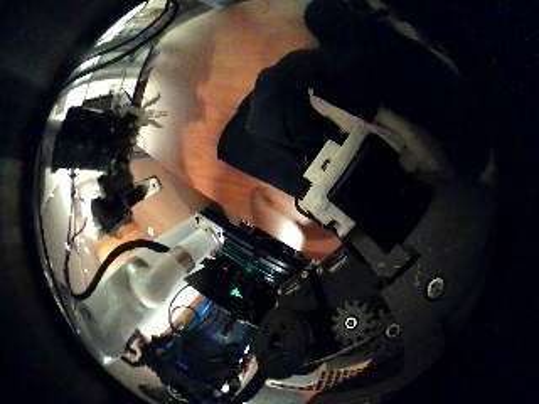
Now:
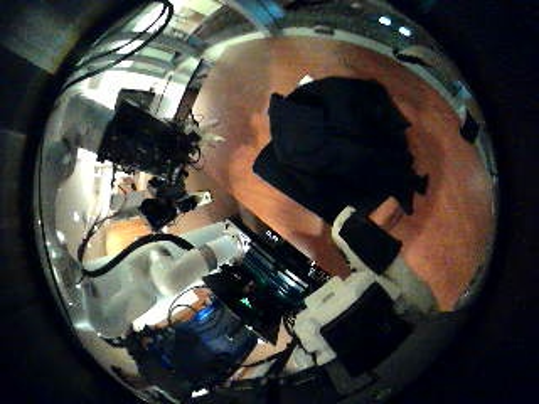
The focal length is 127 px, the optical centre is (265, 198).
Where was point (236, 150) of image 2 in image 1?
[186, 133]
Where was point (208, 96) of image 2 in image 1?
[155, 82]
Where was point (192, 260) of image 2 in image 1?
[166, 265]
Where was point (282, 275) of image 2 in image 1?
[264, 261]
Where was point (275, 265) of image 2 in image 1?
[254, 252]
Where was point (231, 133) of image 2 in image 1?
[179, 116]
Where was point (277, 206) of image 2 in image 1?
[239, 190]
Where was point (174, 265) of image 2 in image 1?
[150, 275]
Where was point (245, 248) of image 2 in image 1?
[220, 239]
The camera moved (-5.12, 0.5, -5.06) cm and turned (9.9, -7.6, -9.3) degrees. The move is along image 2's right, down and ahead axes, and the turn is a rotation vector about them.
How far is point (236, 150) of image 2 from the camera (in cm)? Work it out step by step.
Same point in image 1: (186, 133)
Lens distortion: too large to triangulate
Depth ~ 37.6 cm
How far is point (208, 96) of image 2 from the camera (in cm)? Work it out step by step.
Same point in image 1: (155, 82)
Lens distortion: too large to triangulate
Depth ~ 43.4 cm
